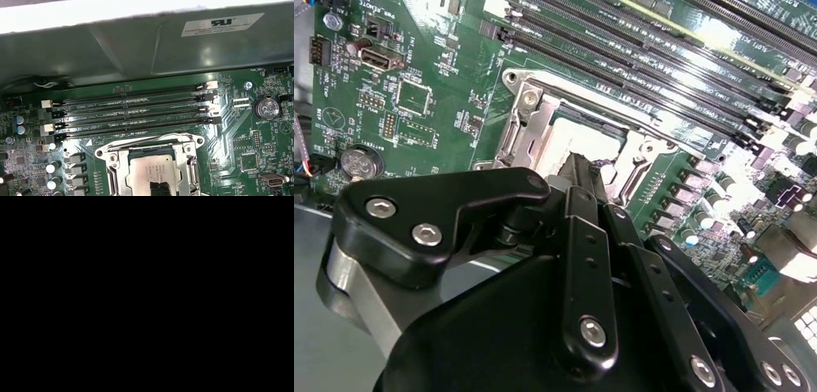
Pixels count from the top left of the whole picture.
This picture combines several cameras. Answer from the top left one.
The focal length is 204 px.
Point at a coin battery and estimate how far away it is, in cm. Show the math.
Location: (266, 108)
Opposite edges: (252, 108), (279, 108)
Span in the image = 279 - 252 = 27 px
True span: about 2.4 cm
Depth = focal length * true span / span in the image = 204 * 2.4 / 27 = 18.1 cm
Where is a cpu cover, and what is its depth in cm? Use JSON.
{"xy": [153, 171], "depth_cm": 18.3}
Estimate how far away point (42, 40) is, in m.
0.08
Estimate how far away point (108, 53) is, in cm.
11.0
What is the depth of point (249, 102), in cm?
19.3
